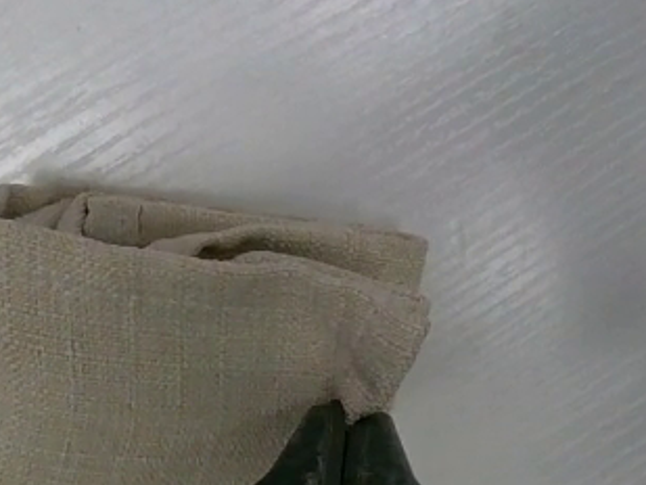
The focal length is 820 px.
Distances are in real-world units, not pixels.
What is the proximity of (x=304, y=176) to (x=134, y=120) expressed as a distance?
3.4cm

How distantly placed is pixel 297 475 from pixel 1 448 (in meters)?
0.085

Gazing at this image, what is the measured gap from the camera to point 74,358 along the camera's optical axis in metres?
0.156

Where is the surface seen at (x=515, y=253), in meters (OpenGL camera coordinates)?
(0.042, -0.003, -0.176)

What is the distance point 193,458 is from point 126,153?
2.41 inches

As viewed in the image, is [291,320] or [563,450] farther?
[563,450]

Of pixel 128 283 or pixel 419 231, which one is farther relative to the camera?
pixel 419 231

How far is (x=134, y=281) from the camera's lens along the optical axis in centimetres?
15.2

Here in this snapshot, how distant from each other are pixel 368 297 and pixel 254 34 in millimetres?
57

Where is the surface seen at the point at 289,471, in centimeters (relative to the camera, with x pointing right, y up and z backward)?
(-0.4, -3.0, -10.6)

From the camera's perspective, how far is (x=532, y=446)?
0.184 meters

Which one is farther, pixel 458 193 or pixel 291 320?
pixel 458 193

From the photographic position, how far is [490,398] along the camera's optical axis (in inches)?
7.13

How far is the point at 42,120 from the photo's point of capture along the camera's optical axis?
0.163m

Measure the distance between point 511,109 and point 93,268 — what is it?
8.8 cm

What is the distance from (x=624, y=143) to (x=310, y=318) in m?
0.079

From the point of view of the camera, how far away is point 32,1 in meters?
0.160

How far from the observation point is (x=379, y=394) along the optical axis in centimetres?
14.3

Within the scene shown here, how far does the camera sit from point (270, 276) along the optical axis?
0.150 m

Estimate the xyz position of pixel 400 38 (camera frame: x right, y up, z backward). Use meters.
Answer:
(0.016, 0.040, -0.166)

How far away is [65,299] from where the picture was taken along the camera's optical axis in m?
0.153
